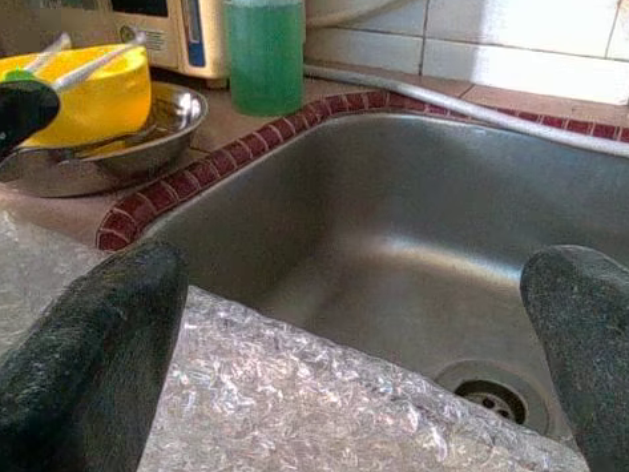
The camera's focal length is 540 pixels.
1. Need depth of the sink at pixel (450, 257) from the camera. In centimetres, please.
50.8 centimetres
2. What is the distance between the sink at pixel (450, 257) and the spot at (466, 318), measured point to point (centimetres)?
6.8 centimetres
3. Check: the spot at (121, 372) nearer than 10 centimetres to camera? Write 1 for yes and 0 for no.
1
